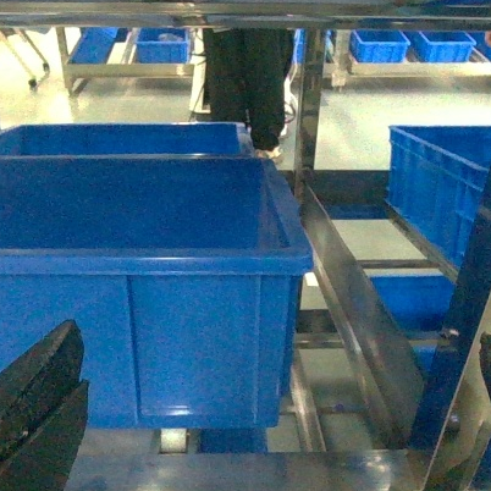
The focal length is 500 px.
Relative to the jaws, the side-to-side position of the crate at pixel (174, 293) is 2.4 in left.
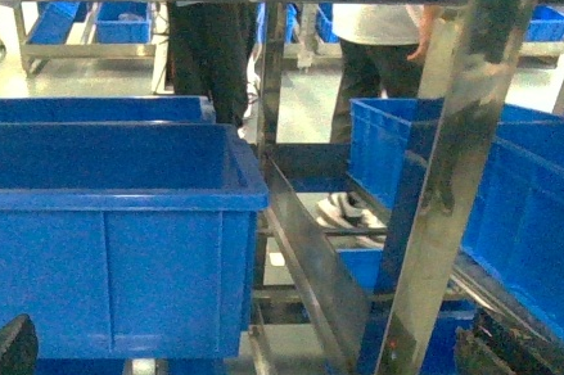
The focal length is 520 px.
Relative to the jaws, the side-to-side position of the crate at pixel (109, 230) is 3.6 in left.
